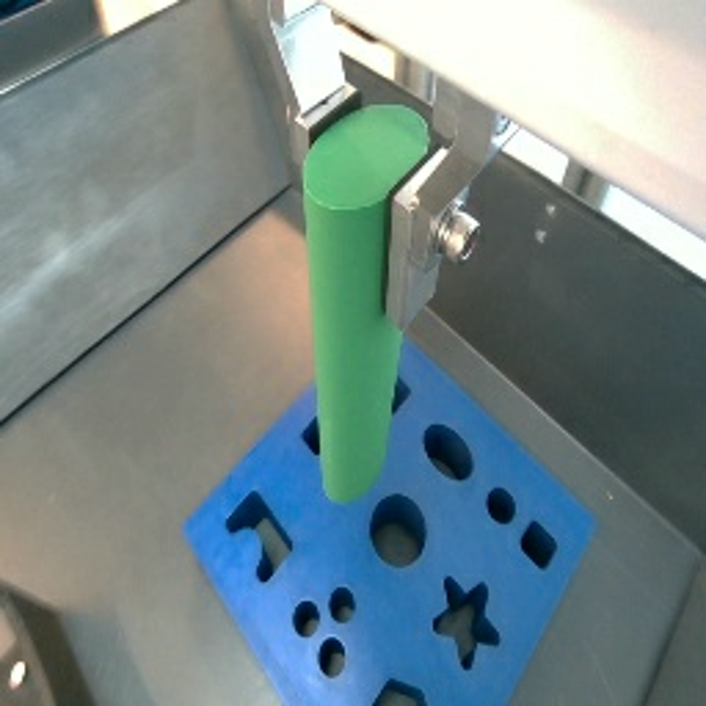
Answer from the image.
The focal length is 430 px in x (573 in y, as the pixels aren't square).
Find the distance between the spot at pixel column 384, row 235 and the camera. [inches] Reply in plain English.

The distance between the lens and the spot at pixel column 384, row 235 is 5 in.

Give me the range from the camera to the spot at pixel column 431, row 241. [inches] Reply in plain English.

The scene depth at the spot at pixel column 431, row 241 is 4 in.

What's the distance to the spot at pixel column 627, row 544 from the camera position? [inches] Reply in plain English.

The depth of the spot at pixel column 627, row 544 is 14 in.

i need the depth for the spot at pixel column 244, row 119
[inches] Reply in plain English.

Along the camera's viewing axis, the spot at pixel column 244, row 119 is 22 in out.

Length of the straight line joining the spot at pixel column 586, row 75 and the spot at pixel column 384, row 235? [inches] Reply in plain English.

The vector from the spot at pixel column 586, row 75 to the spot at pixel column 384, row 235 has a length of 2 in.

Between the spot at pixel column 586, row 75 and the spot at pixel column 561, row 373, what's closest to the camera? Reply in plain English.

From the camera's viewpoint, the closer of the spot at pixel column 586, row 75 and the spot at pixel column 561, row 373 is the spot at pixel column 586, row 75.

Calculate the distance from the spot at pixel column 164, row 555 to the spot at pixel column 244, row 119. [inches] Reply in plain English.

distance from the spot at pixel column 164, row 555 to the spot at pixel column 244, row 119 is roughly 16 in

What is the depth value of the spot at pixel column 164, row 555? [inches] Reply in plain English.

The distance from the camera to the spot at pixel column 164, row 555 is 15 in.

